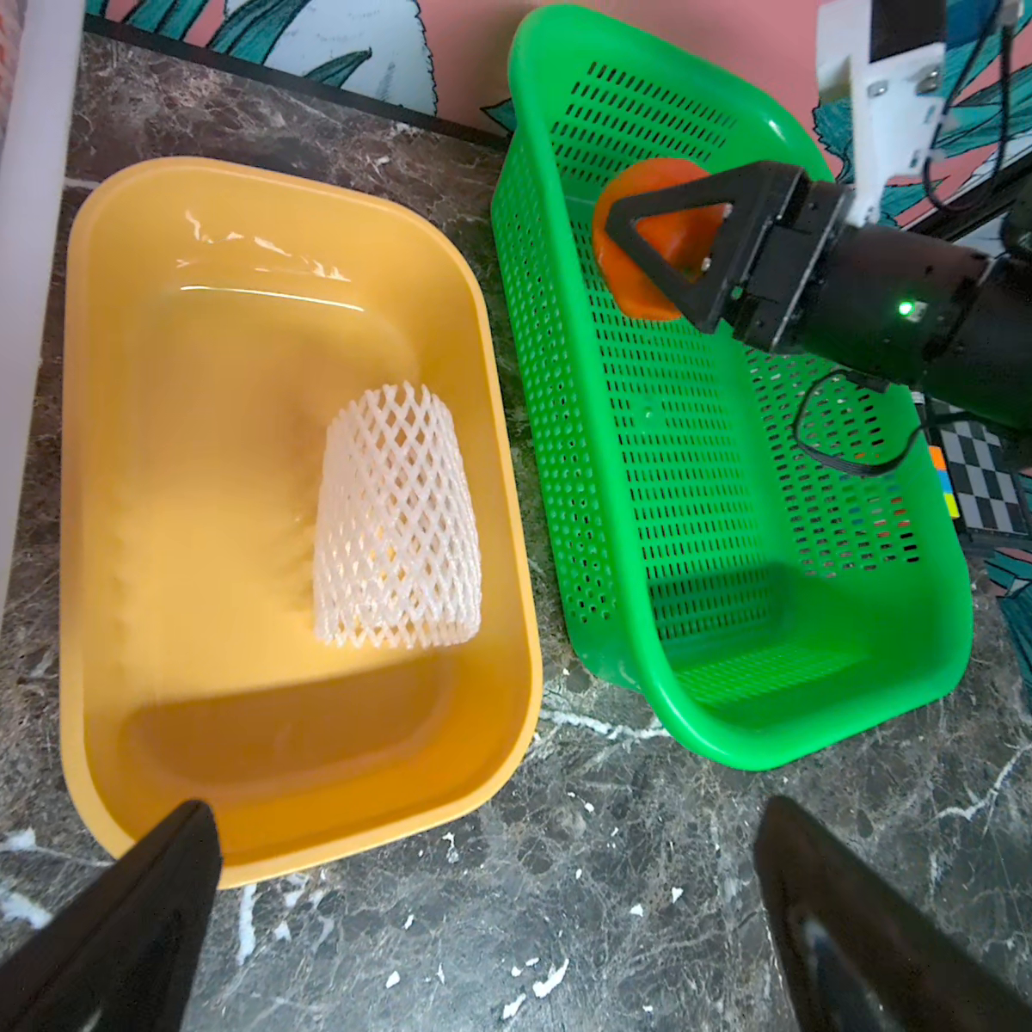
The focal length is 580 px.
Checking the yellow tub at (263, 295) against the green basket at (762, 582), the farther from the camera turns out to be the green basket.
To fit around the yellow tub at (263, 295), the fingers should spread 16.2cm.
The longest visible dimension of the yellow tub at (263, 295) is 24.5cm.
